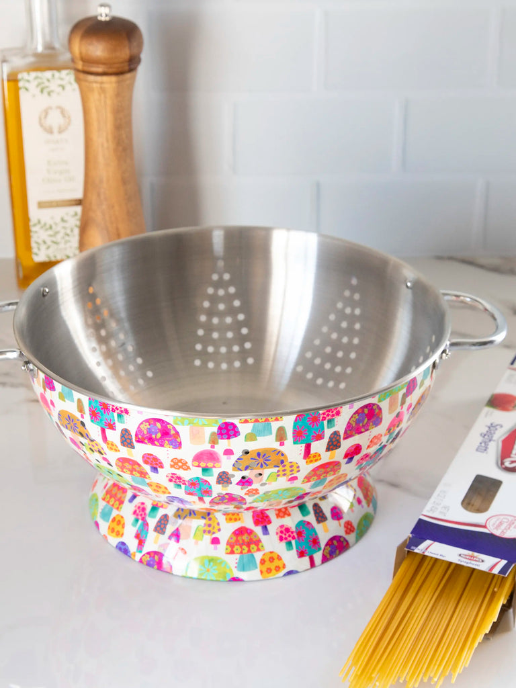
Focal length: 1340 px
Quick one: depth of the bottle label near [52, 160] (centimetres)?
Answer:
103.9
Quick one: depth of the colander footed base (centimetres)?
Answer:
77.8
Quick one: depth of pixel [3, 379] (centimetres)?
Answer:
98.1
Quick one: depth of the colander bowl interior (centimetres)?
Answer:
94.1
